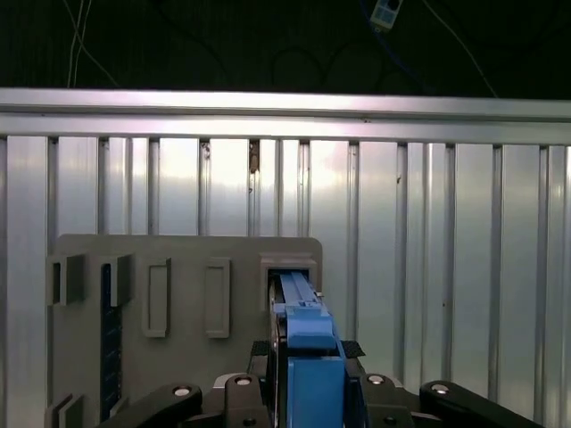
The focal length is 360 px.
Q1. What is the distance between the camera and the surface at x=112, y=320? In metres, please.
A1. It's about 0.259 metres away.

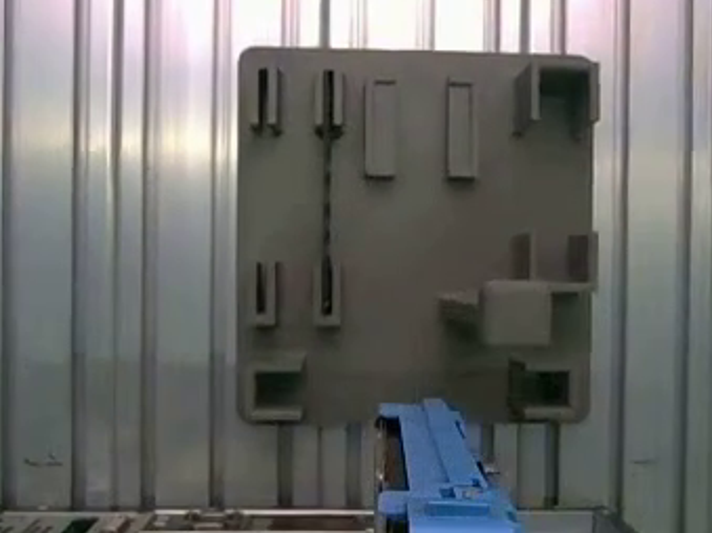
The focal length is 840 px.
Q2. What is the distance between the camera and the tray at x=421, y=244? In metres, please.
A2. It's about 0.485 metres away.

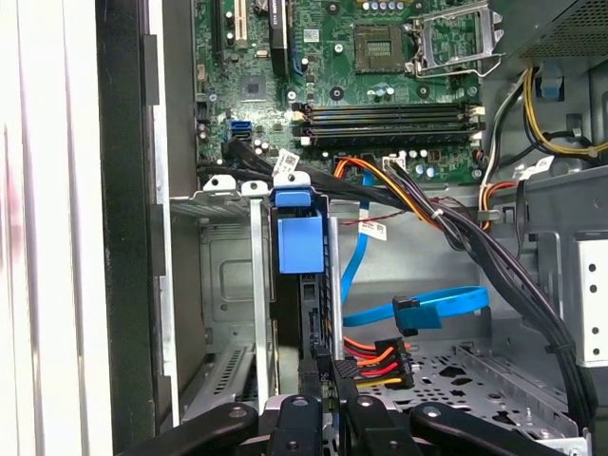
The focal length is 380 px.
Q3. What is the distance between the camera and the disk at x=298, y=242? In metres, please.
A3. It's about 0.180 metres away.

